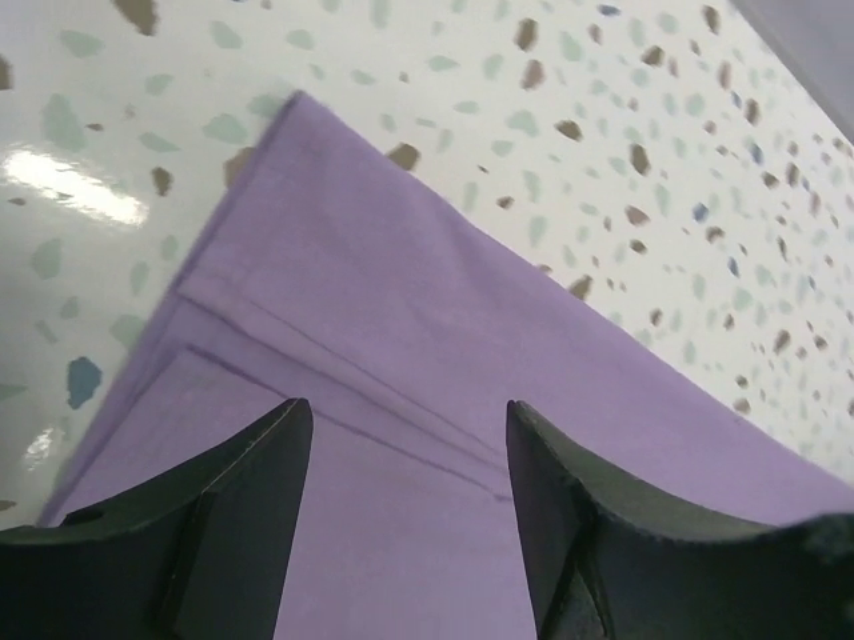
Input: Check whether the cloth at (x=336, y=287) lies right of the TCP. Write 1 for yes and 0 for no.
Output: 0
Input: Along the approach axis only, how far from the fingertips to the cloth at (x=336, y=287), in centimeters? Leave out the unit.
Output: 10.8
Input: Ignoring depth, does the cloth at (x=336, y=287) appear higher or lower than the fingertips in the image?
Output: higher
